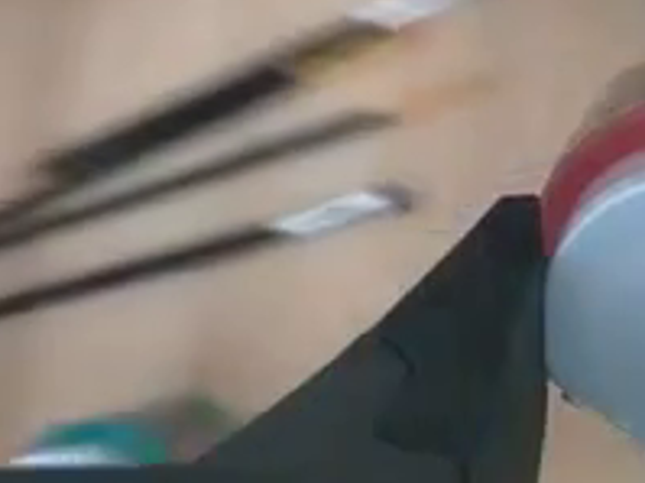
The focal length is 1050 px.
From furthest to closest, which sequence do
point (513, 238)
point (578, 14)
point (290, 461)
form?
point (578, 14)
point (513, 238)
point (290, 461)

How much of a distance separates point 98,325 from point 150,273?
0.065 ft

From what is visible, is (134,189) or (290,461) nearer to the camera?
(290,461)

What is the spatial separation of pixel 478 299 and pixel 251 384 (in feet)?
0.79

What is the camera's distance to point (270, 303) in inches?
12.56

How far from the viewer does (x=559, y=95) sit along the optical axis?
30.9cm

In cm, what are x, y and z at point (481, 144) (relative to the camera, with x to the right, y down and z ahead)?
(4.7, -2.9, 31.2)

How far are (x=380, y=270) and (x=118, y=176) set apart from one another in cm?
8.0

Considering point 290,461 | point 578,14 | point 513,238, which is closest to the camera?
point 290,461

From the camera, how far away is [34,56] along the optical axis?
1.097ft

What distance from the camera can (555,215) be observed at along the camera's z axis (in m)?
0.10

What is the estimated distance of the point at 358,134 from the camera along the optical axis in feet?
1.04

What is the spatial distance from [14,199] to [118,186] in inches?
1.14

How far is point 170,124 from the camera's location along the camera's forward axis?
1.069ft

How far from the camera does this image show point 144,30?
0.33m

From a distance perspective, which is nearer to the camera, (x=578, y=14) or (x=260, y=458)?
(x=260, y=458)

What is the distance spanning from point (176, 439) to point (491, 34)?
14.1cm

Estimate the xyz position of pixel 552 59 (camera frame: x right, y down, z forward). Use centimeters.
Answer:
(6.9, -5.4, 31.0)

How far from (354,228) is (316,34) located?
6.0 centimetres

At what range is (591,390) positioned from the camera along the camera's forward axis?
8.9 cm

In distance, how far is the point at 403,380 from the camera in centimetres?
7.0

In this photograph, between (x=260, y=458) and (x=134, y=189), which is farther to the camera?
(x=134, y=189)

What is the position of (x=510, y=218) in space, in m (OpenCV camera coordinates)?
(0.017, -0.002, 0.097)
